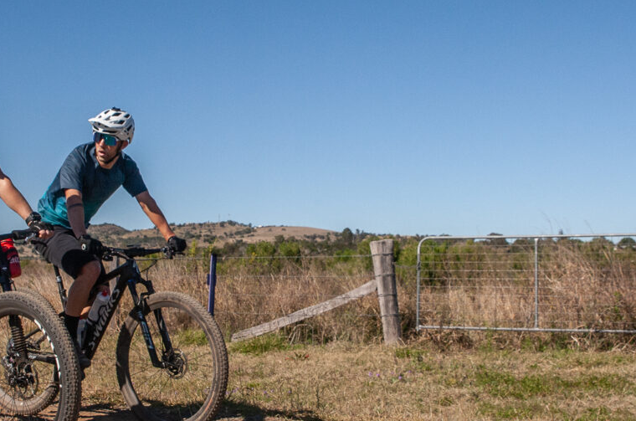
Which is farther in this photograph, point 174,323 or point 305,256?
point 305,256

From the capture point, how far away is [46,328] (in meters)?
4.36

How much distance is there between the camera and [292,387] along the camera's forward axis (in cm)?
729

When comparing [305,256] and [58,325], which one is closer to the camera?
[58,325]

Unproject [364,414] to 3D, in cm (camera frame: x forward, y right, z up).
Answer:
(590, 36, -160)

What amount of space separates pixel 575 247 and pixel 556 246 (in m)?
0.26

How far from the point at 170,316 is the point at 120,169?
4.29 ft

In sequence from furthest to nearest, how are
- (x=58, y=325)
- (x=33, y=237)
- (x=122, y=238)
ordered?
(x=122, y=238) > (x=33, y=237) > (x=58, y=325)

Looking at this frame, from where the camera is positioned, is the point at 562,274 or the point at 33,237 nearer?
the point at 33,237

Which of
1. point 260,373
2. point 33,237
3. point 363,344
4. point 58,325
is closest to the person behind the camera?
point 58,325

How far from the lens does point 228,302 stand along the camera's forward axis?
460 inches

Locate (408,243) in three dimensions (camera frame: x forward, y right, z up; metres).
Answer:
(19.76, 2.34, -0.88)

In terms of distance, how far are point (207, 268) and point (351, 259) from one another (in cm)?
251

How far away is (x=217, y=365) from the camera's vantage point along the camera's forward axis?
201 inches

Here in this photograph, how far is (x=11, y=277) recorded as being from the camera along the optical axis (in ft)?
16.2

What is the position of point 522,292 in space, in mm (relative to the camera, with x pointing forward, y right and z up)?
(10987, 2911, -1180)

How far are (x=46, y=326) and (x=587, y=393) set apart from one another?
5.32 meters

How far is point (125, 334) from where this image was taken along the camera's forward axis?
215 inches

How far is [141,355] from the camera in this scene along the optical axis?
5480 mm

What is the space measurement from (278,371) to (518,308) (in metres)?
4.05

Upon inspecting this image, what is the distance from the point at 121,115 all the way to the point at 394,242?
6.14 m

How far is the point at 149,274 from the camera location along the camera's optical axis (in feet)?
41.4

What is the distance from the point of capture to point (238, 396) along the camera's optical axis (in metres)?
6.71
